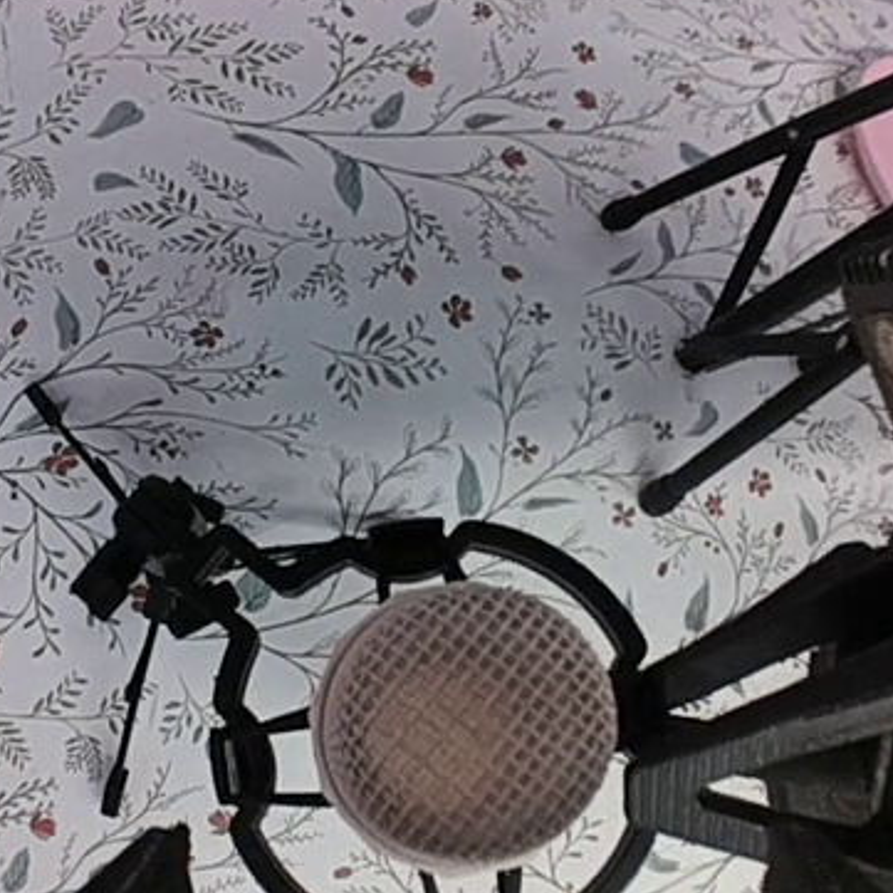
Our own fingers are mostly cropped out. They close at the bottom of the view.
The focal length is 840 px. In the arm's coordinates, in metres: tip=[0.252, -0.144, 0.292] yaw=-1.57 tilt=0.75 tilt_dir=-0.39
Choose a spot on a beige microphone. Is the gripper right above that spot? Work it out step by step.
Beige microphone: at (463, 708)
Where the gripper would land: (407, 825)
Offset right in the image ~ 0.009 m
Offset up in the image ~ 0.019 m
Image right, in the arm's axes = (cos(yaw), sin(yaw)) = (cos(-1.57), sin(-1.57)) = (0.001, -1.000)
Image up, in the arm's axes = (-sin(yaw), cos(yaw)) = (1.000, 0.001)
Move = offset right * image right + offset up * image up = 0.009 * (0.001, -1.000) + 0.019 * (1.000, 0.001) = (0.019, -0.009) m
Target = tip + move = (0.252, -0.144) + (0.019, -0.009) = (0.271, -0.153) m
Length of the move = sqrt(0.019**2 + (-0.009)**2) = 0.021 m
Lined up (within 0.02 m)? 0.021 >= 0.02, so no
